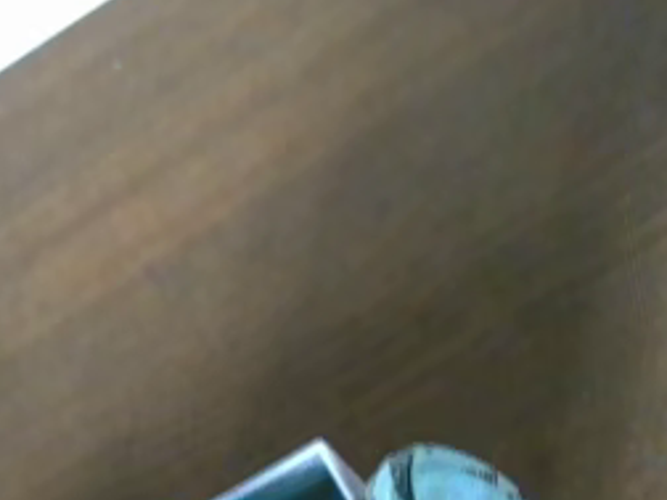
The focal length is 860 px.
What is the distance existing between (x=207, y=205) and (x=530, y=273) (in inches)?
4.85

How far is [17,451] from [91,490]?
0.04 m

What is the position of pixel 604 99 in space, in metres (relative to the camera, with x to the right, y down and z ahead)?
(0.091, -0.051, 0.299)

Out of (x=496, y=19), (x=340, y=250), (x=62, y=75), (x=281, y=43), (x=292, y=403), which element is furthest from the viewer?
(x=62, y=75)

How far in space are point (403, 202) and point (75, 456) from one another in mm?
143

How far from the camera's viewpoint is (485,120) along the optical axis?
0.31m

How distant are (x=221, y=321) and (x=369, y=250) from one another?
5.7 cm

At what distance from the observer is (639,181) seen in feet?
0.92

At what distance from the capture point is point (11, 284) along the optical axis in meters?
0.33

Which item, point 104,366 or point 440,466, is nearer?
point 440,466

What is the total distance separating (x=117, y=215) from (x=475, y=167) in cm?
13.9

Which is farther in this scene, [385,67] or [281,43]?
[281,43]

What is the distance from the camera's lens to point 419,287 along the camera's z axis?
28.3cm

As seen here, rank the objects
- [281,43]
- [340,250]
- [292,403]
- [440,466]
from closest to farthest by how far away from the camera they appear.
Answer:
[440,466] < [292,403] < [340,250] < [281,43]

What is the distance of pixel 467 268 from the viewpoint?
28.1 centimetres

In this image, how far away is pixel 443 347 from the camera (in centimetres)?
27.0

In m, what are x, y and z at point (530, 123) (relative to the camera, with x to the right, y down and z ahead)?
(0.067, -0.043, 0.303)

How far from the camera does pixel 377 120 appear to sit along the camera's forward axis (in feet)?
1.06

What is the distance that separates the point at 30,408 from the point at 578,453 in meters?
0.19

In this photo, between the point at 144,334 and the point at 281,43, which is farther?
the point at 281,43

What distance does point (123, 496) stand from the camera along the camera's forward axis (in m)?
0.27

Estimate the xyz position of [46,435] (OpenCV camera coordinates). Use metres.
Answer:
(-0.101, 0.065, 0.294)

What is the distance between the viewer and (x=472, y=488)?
127 mm
